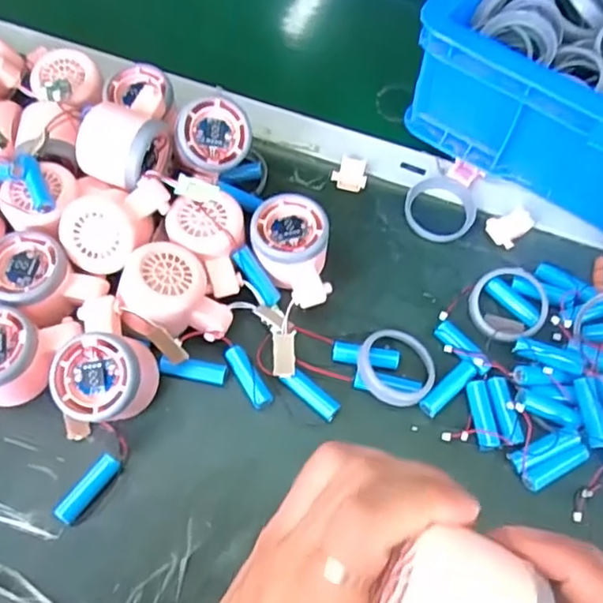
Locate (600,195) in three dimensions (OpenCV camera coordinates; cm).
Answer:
(24.8, -8.8, 51.0)

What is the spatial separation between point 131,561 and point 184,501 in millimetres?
49

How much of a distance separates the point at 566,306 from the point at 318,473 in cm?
31.0

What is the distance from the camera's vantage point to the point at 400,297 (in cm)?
49.4

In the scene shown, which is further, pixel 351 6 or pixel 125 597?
pixel 351 6

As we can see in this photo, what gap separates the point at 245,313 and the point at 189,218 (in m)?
0.084

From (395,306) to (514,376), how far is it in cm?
10.4

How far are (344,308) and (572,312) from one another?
6.85 inches

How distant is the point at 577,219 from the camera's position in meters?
0.522

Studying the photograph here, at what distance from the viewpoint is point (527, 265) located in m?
0.500

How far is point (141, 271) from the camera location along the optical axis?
42.4 cm

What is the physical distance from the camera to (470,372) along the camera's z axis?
45.5 cm

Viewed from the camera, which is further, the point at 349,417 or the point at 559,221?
the point at 559,221

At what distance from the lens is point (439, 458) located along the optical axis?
44.2cm

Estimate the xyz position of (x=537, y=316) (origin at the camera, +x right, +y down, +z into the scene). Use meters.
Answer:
(0.184, 0.012, 0.478)

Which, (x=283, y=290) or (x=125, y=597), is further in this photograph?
(x=283, y=290)

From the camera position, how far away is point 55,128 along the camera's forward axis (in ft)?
1.577

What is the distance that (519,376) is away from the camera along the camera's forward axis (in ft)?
1.469

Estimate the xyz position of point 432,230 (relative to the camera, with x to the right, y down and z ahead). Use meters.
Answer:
(0.112, -0.060, 0.521)

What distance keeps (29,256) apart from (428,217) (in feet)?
1.050

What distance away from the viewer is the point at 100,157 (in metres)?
0.474

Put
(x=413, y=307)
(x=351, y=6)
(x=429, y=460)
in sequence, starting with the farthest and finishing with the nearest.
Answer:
(x=351, y=6) → (x=413, y=307) → (x=429, y=460)

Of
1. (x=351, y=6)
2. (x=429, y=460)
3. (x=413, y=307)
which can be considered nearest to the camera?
(x=429, y=460)
